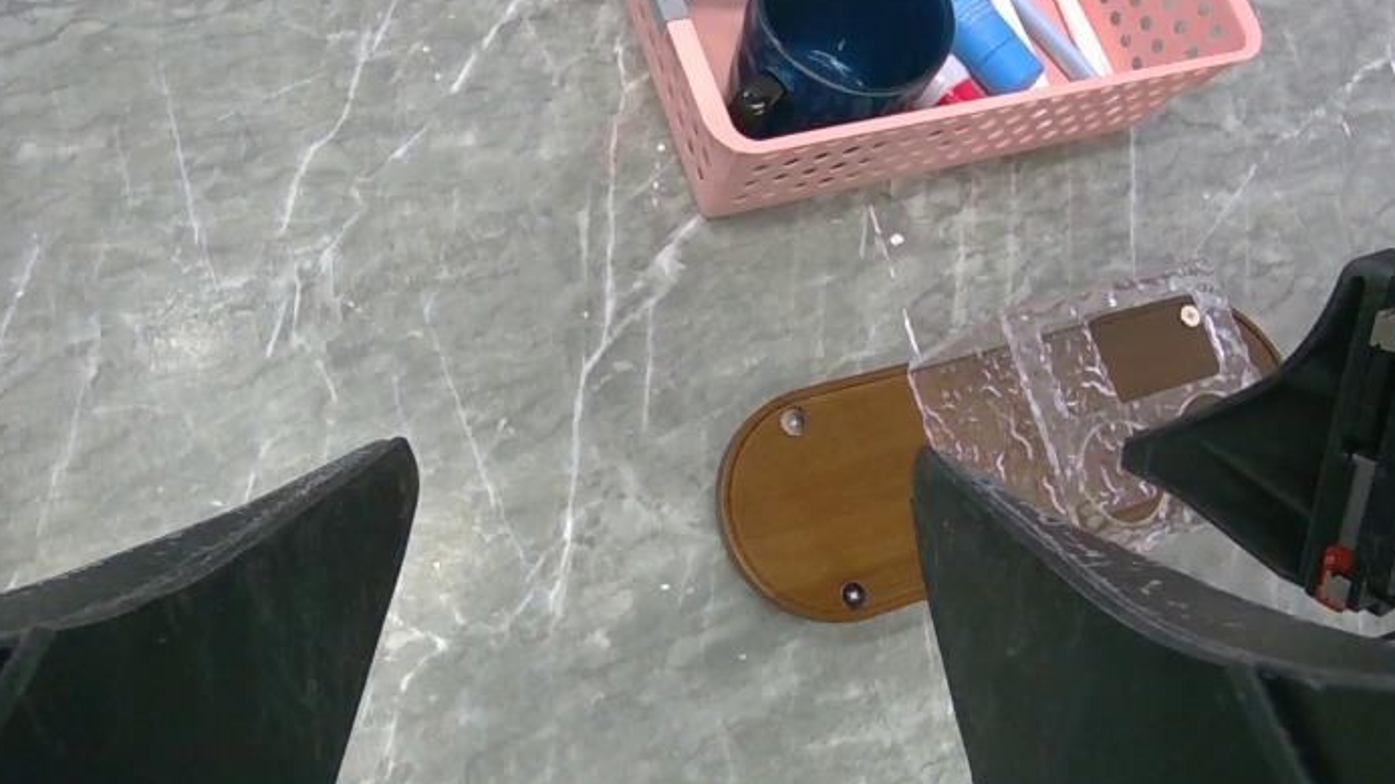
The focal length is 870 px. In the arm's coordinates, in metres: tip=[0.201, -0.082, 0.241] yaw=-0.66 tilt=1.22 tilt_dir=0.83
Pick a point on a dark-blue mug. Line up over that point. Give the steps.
Dark-blue mug: at (849, 9)
Where the gripper would land: (552, 574)
Error right in the picture ~ 0.120 m
Error up in the picture ~ 0.265 m
Picture right, in the arm's axes = (cos(yaw), sin(yaw)) = (cos(-0.66), sin(-0.66)) = (0.790, -0.613)
Picture up, in the arm's axes = (-sin(yaw), cos(yaw)) = (0.613, 0.790)
Move = error right * picture right + error up * picture up = 0.120 * (0.790, -0.613) + 0.265 * (0.613, 0.790) = (0.257, 0.136) m
New position = tip + move = (0.201, -0.082) + (0.257, 0.136) = (0.458, 0.054) m
Length of the move = sqrt(0.257**2 + 0.136**2) = 0.291 m
Lined up already (within 0.02 m)? 0.291 >= 0.02, so no
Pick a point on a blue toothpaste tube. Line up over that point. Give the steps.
Blue toothpaste tube: at (990, 53)
Where the gripper would land: (552, 574)
Error right in the picture ~ 0.209 m
Error up in the picture ~ 0.271 m
Picture right, in the arm's axes = (cos(yaw), sin(yaw)) = (cos(-0.66), sin(-0.66)) = (0.790, -0.613)
Picture up, in the arm's axes = (-sin(yaw), cos(yaw)) = (0.613, 0.790)
Move = error right * picture right + error up * picture up = 0.209 * (0.790, -0.613) + 0.271 * (0.613, 0.790) = (0.331, 0.086) m
New position = tip + move = (0.201, -0.082) + (0.331, 0.086) = (0.532, 0.004) m
Length of the move = sqrt(0.331**2 + 0.086**2) = 0.342 m
Lined up already (within 0.02 m)? 0.342 >= 0.02, so no
